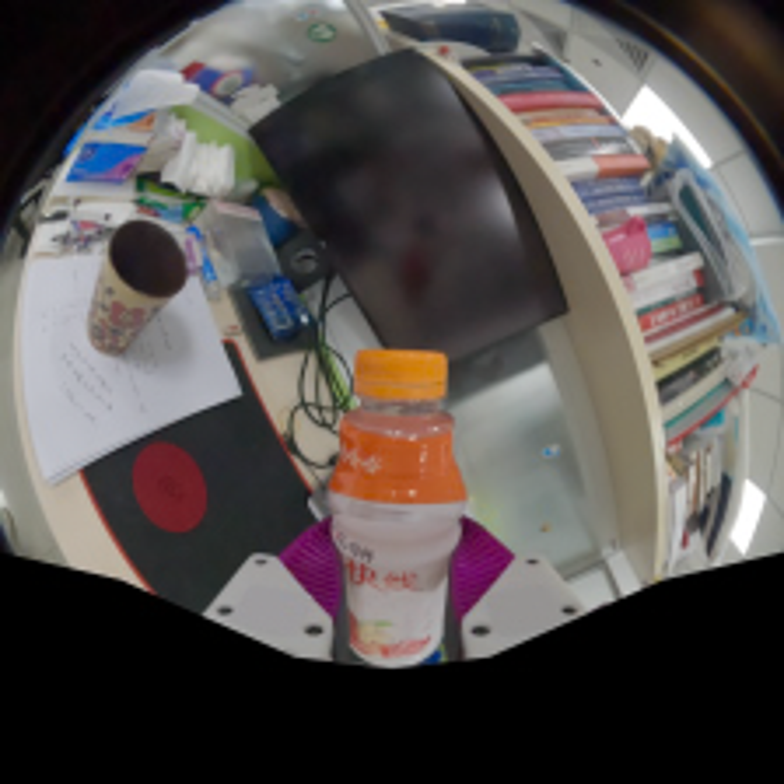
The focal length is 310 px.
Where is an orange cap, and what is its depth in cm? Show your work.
Pixel: (404, 372)
Endpoints: (355, 376), (446, 376)
Size in the image = 446 - 355 = 91 px
Physical size ≈ 3.3 cm
Distance from the camera = focal length * physical size / size in the image = 310 * 3.3 / 91 = 11.2 cm
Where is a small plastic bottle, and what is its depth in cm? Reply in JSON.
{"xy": [400, 509], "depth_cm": 9.5}
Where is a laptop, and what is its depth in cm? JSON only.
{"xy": [414, 204], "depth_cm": 38.9}
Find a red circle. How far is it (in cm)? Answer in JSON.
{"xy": [197, 488], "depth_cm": 24.6}
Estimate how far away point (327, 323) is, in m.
0.586
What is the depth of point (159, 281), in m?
0.194
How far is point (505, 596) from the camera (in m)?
0.070
